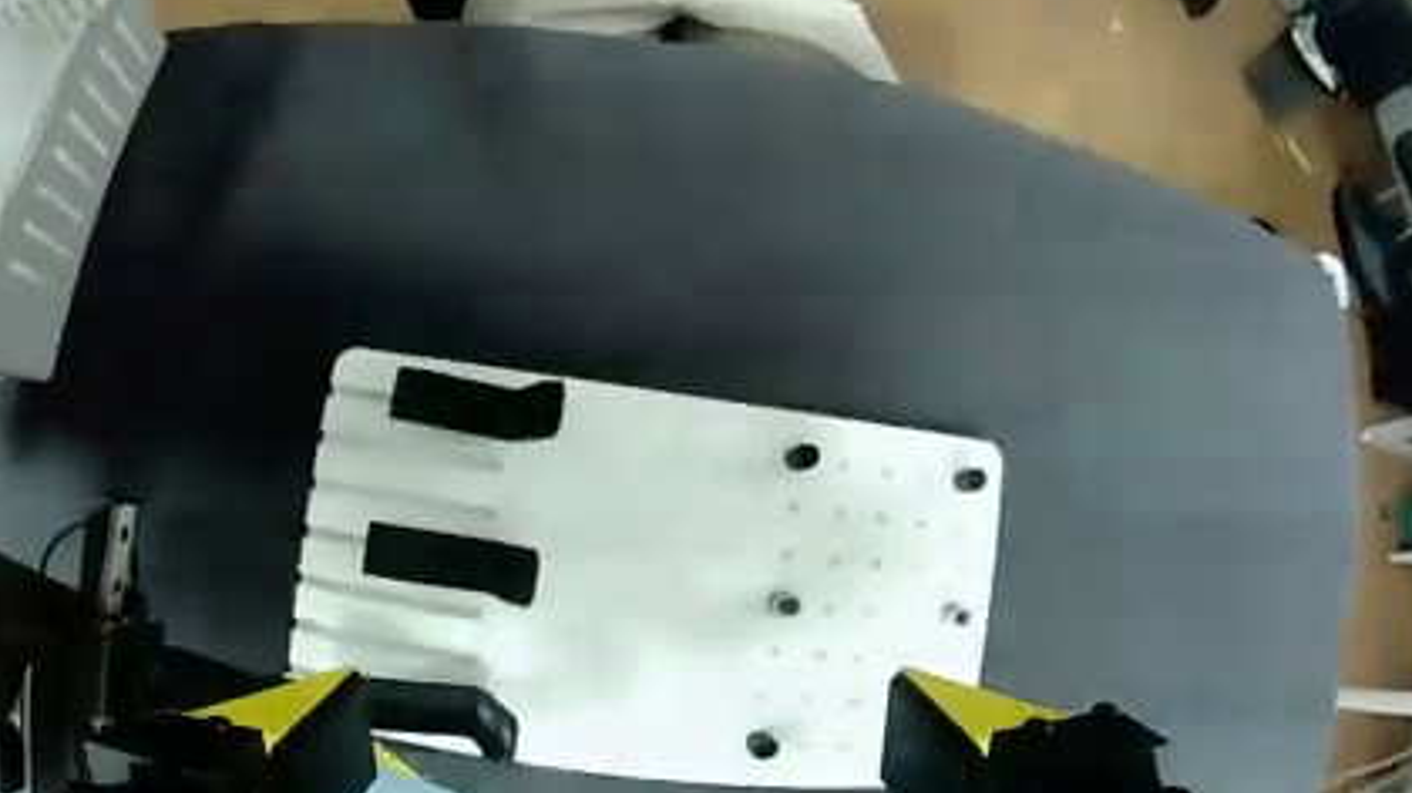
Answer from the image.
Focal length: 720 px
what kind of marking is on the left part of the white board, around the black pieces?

it has a row of parallel grooves running in from its left edge.

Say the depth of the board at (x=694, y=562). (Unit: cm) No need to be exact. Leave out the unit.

28

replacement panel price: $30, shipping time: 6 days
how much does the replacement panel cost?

the replacement panel costs $30.

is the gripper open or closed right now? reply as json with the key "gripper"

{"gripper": "open"}

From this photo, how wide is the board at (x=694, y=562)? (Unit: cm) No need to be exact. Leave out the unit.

16

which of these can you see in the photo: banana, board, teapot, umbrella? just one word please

board

